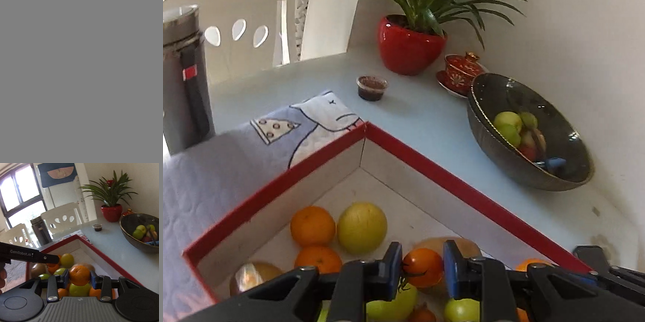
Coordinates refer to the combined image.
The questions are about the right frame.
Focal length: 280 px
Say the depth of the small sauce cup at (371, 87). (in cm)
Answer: The small sauce cup at (371, 87) sits 45.6 cm from the camera.
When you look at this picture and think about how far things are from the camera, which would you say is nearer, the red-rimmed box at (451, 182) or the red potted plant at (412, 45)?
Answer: In this photo, of the red-rimmed box at (451, 182) and the red potted plant at (412, 45), the one closer to the camera is the red-rimmed box.
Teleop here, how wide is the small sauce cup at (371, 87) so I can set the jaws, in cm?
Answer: To fit around the small sauce cup at (371, 87), the fingers should spread 5.2 cm.
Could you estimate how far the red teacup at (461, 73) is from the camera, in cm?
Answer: The camera is separated from the red teacup at (461, 73) by 52.9 cm.
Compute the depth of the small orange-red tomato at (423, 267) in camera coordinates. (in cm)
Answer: The image puts the small orange-red tomato at (423, 267) at a depth of 12.7 cm.
